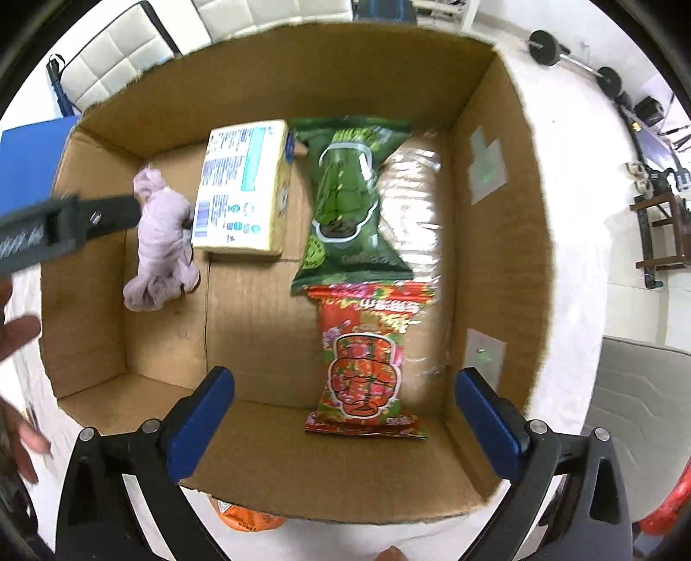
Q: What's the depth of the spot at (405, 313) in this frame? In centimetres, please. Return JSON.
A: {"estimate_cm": 15.9}
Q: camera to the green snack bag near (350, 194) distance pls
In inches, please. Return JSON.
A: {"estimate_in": 5.7}
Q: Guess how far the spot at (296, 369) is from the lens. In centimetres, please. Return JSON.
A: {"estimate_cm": 19.0}
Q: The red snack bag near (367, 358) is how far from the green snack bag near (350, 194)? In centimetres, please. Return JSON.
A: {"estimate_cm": 9.8}
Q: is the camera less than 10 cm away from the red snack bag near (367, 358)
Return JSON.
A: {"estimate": false}
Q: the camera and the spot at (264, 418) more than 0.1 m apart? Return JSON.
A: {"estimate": true}
